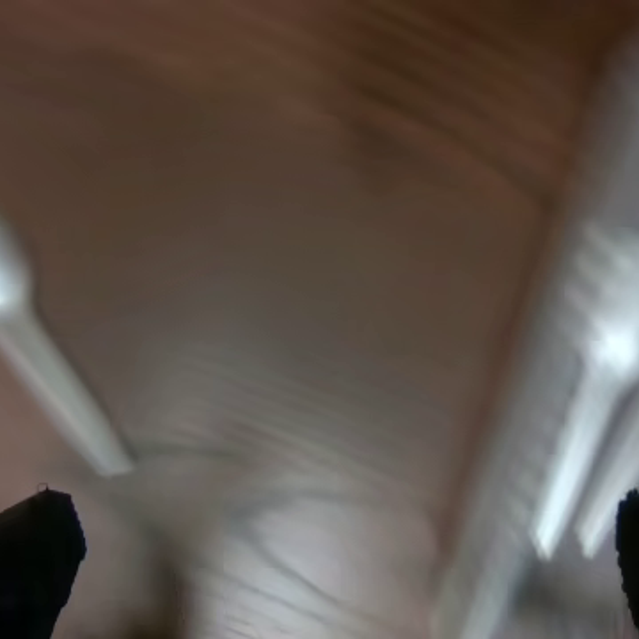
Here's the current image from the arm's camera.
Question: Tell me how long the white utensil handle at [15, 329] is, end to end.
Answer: 0.105 m

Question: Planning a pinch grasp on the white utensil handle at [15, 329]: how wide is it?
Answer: 0.025 m

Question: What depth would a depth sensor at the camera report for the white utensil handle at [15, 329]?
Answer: 0.309 m

